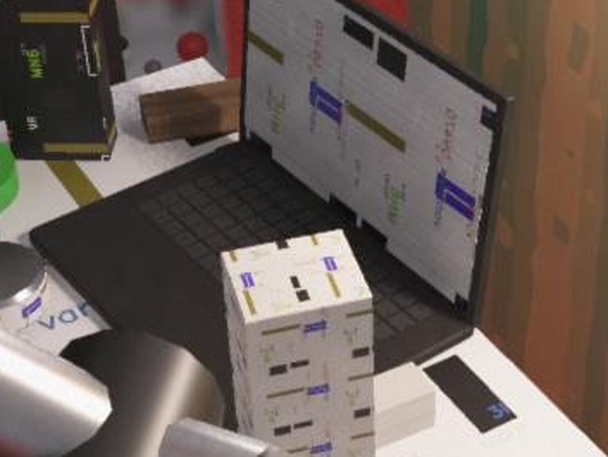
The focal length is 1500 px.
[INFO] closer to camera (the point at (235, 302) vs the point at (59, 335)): The point at (235, 302)
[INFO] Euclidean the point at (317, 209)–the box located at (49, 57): 0.26 metres
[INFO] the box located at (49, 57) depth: 1.29 metres
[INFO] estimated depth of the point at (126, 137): 1.38 metres
